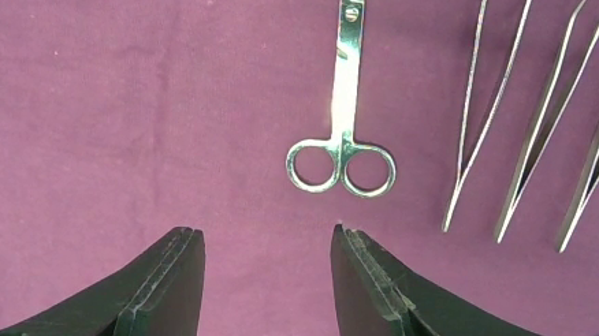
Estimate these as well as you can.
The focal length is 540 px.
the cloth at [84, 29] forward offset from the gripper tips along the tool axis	135 mm
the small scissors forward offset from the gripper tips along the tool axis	91 mm
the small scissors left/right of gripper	right
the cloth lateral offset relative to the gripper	left: 86 mm
